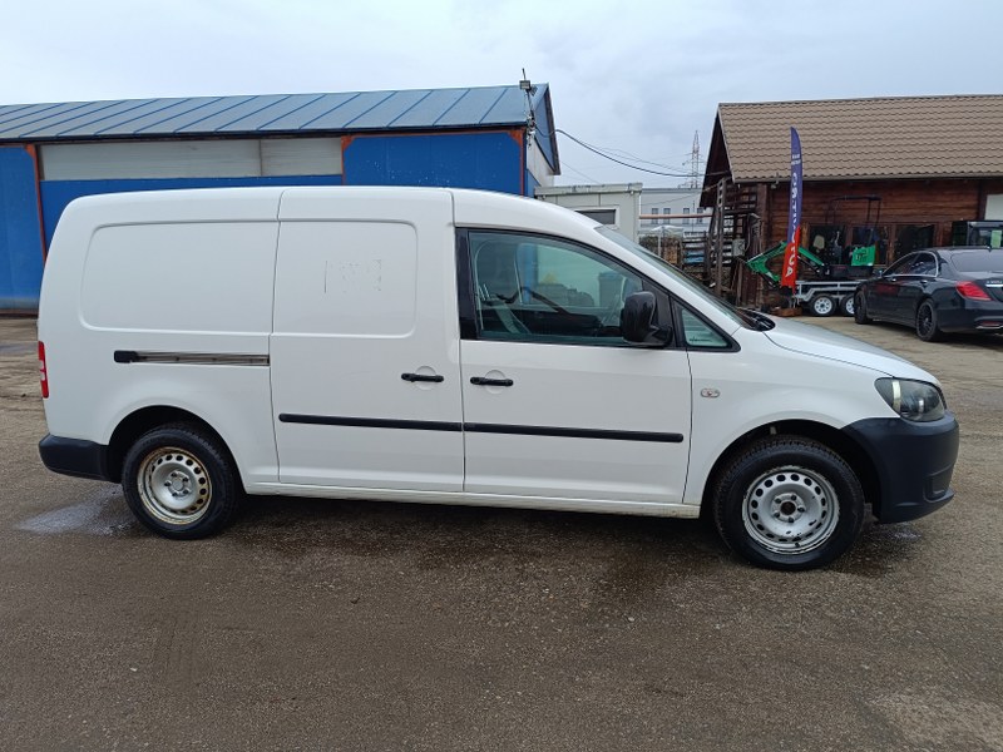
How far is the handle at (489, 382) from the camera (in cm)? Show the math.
Endpoints: (469, 381), (513, 383)
Physical size ≈ 20.2 cm
Size in the image = sqrt((513 - 469)^2 + (383 - 381)^2) = 44 px
Focal length ≈ 690 px
Depth = focal length * physical size / size in the image = 690 * 20.2 / 44 = 316.8 cm
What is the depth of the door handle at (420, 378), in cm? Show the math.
Endpoints: (401, 377), (443, 379)
Physical size ≈ 19.9 cm
Size in the image = sqrt((443 - 401)^2 + (379 - 377)^2) = 42 px
Depth = focal length * physical size / size in the image = 690 * 19.9 / 42 = 326.9 cm
